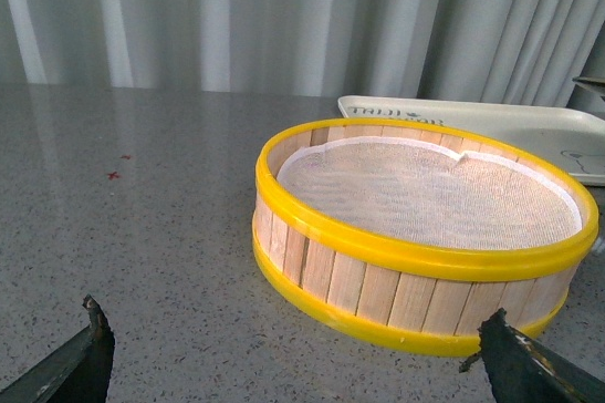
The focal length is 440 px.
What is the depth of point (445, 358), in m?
0.24
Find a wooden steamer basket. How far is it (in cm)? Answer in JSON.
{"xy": [390, 292], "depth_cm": 22.3}
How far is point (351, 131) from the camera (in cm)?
37.9
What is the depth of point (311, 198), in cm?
32.5
